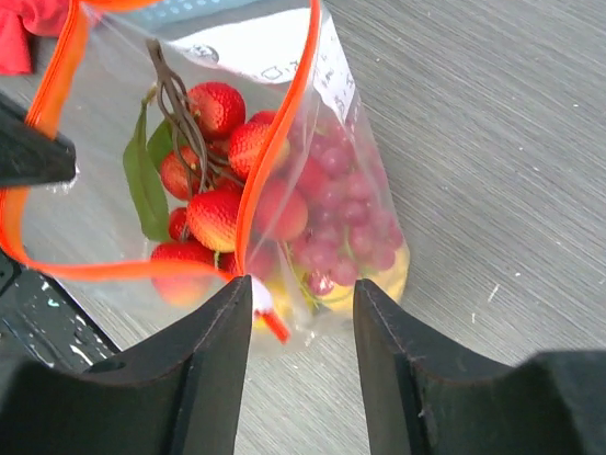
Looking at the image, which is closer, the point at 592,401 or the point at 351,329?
the point at 592,401

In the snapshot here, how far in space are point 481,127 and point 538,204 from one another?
82mm

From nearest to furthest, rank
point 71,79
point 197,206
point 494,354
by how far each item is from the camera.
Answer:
point 71,79
point 197,206
point 494,354

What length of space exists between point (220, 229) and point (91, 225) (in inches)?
9.93

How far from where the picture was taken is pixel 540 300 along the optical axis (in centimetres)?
34.5

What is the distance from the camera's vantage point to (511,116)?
37.2 centimetres

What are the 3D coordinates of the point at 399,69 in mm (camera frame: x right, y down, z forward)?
(90, -147, 401)

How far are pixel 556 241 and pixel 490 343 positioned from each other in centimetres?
10.0

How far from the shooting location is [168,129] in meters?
0.264

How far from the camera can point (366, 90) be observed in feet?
1.329

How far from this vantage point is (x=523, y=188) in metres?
0.362

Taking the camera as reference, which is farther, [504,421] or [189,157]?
[189,157]

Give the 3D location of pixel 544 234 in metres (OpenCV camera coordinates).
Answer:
(0.200, 0.005, 0.352)

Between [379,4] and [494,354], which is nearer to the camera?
[494,354]

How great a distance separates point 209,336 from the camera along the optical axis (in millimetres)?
93

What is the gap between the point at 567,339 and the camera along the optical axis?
1.106ft

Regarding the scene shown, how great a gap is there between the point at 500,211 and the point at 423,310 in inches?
4.21

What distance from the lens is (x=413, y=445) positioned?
68 mm

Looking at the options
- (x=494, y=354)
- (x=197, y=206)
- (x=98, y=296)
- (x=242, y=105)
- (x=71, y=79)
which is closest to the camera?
(x=71, y=79)

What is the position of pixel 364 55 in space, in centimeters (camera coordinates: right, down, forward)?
(5.9, -16.4, 41.1)

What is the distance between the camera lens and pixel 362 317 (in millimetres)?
129

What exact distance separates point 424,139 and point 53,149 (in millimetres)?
298

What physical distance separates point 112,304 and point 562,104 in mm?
454
